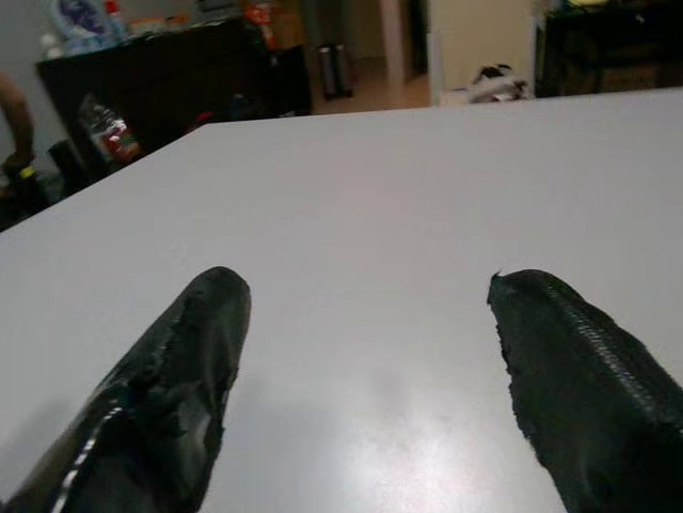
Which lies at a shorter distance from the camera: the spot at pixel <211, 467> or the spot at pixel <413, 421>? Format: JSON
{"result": "spot at pixel <211, 467>"}
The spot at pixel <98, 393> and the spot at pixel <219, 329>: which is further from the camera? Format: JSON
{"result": "spot at pixel <219, 329>"}
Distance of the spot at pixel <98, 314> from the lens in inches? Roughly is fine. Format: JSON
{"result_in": 13}
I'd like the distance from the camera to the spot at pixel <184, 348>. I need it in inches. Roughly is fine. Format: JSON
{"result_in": 3}
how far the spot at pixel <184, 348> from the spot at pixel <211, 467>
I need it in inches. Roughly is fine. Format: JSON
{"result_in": 1}
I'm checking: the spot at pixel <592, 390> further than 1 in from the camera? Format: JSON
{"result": true}
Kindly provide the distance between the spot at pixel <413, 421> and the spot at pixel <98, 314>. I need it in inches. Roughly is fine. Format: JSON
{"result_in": 10}
